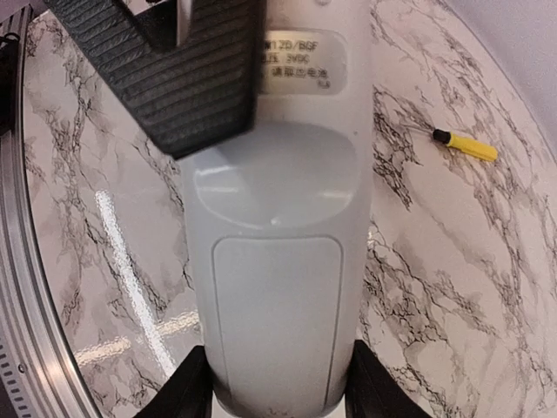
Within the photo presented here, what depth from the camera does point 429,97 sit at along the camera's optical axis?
332 millimetres

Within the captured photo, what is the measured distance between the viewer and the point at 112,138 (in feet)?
0.96

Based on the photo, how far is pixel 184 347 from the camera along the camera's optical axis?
248 mm

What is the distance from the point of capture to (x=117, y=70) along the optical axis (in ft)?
0.13

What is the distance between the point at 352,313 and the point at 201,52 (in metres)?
0.07

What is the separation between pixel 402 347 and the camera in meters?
0.26

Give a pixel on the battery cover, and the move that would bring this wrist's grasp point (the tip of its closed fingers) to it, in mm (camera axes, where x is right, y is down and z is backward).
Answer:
(274,323), offset (-2, -25, 30)

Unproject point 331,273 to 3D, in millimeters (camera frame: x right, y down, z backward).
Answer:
(13, 14, -62)

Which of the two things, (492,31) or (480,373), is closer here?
(480,373)

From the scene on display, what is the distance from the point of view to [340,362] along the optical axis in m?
0.07

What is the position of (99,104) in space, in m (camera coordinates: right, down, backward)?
(-0.205, -0.121, -0.303)

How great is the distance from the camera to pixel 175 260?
0.27m

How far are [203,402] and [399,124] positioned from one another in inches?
13.26

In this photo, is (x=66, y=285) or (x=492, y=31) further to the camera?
(x=492, y=31)

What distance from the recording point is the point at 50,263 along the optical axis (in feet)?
0.84

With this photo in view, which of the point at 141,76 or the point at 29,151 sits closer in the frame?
the point at 141,76

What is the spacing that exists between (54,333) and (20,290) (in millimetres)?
67

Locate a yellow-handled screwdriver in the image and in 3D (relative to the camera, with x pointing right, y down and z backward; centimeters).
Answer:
(466,146), at (23.2, -7.2, -30.3)

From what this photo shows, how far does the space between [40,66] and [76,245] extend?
287 mm
